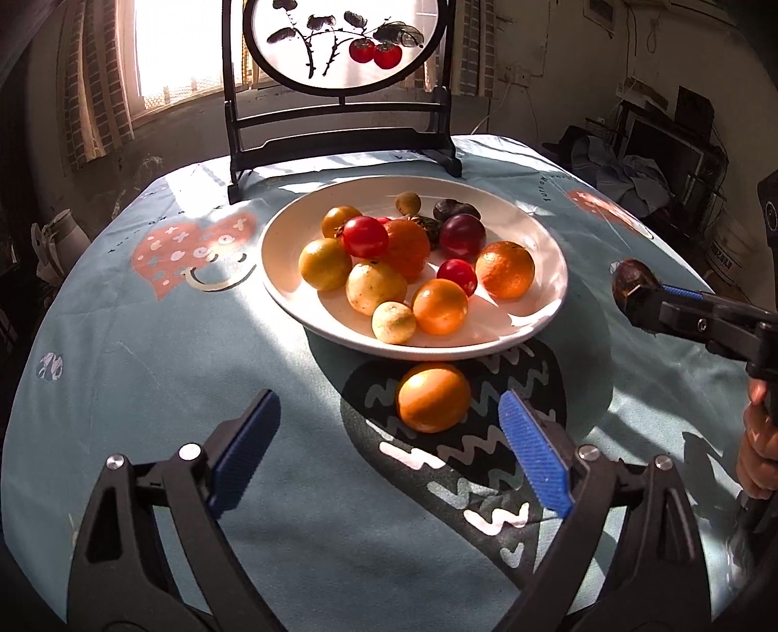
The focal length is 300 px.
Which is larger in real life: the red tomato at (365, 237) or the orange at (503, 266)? The orange.
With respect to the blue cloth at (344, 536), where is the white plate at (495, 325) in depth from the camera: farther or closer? Farther.
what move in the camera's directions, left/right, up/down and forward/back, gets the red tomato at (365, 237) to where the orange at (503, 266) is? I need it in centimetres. Right 9.5cm, down 1.7cm, forward 0.5cm.
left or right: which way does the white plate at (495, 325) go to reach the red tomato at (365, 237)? Left.
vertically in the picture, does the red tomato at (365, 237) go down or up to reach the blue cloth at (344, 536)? Down.
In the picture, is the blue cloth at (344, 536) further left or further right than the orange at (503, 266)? Left.
